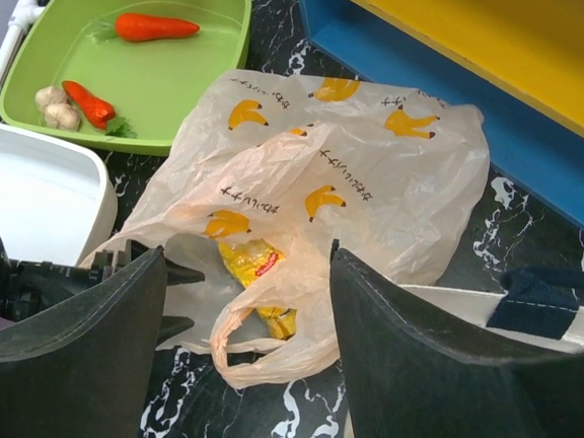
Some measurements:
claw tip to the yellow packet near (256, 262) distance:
36.2 centimeters
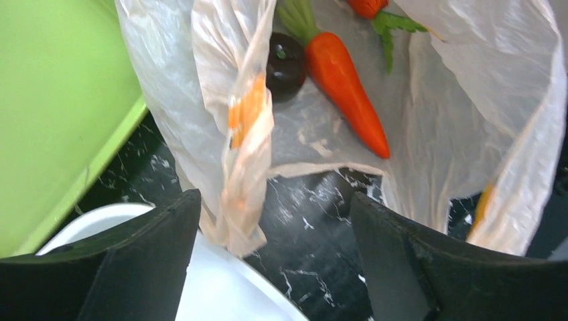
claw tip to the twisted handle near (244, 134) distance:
3.6 centimeters
